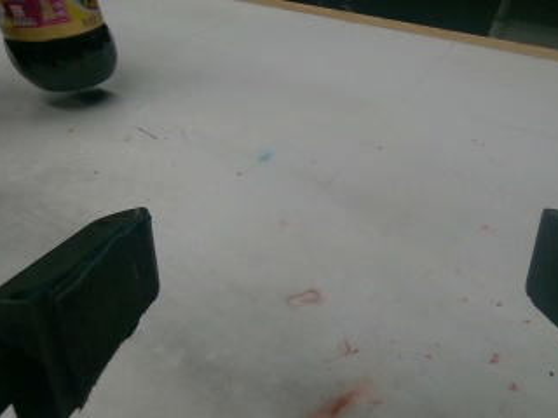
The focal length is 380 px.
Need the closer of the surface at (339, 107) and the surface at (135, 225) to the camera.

surface at (135, 225)

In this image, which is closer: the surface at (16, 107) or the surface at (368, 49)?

surface at (16, 107)

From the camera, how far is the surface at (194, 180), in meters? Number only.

0.224

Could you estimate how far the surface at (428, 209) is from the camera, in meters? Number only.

0.198

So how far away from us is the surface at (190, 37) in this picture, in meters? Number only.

0.398

